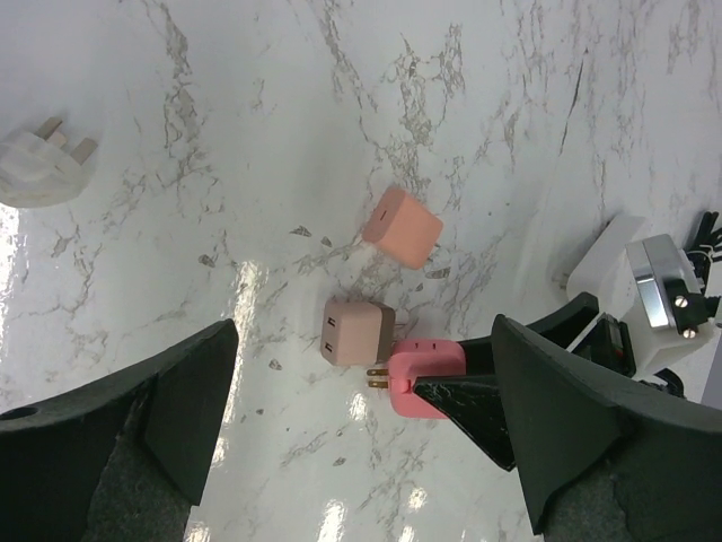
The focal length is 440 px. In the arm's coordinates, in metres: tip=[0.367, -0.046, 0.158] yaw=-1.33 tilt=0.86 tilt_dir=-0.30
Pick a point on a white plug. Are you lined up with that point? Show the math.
White plug: at (41, 175)
Spot straight below the gripper: (241, 268)
Error right in the picture ≈ -0.094 m
Error up in the picture ≈ 0.053 m
Picture right, in the arm's axes = (cos(yaw), sin(yaw)) = (cos(-1.33), sin(-1.33)) = (0.238, -0.971)
Picture up, in the arm's axes = (-sin(yaw), cos(yaw)) = (0.971, 0.238)
Move = error right × picture right + error up × picture up = -0.094 × (0.238, -0.971) + 0.053 × (0.971, 0.238) = (0.029, 0.104) m
Target = tip + move = (0.367, -0.046) + (0.029, 0.104) = (0.396, 0.058) m
Length of the move = √(0.029² + 0.104²) = 0.108 m
Lined up (within 0.02 m)? 0.108 ≥ 0.02, so no
